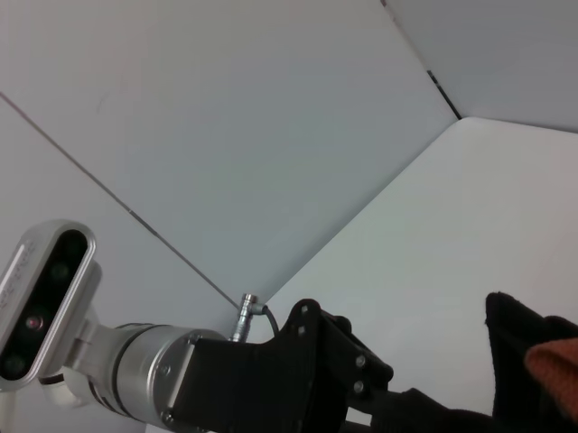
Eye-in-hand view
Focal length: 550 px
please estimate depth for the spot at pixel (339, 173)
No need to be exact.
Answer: about 75 centimeters
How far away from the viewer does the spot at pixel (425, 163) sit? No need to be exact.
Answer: about 74 centimeters
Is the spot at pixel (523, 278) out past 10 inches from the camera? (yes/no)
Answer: yes
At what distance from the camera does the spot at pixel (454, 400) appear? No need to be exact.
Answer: about 44 centimeters
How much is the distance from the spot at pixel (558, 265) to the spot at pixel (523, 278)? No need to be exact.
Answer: about 3 centimeters
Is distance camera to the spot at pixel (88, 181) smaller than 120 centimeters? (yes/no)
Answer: yes
